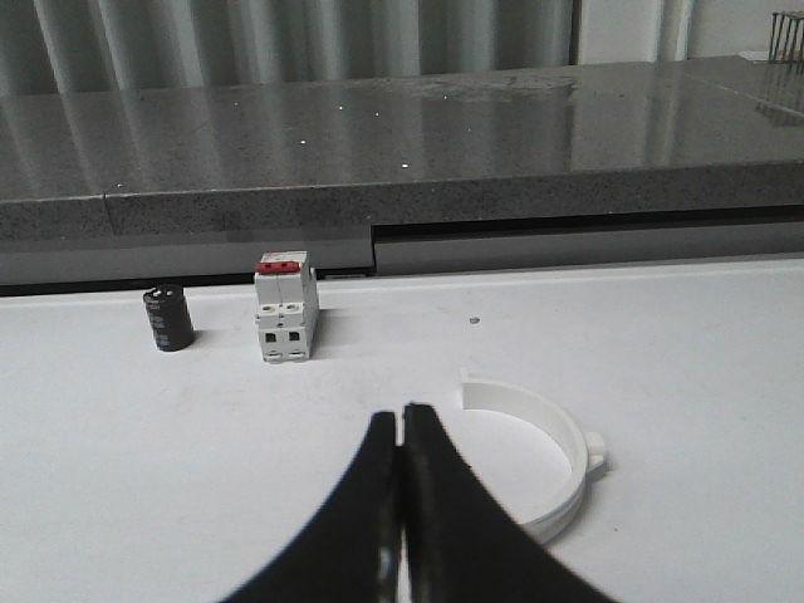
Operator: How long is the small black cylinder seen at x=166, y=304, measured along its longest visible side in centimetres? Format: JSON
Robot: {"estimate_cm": 5.2}
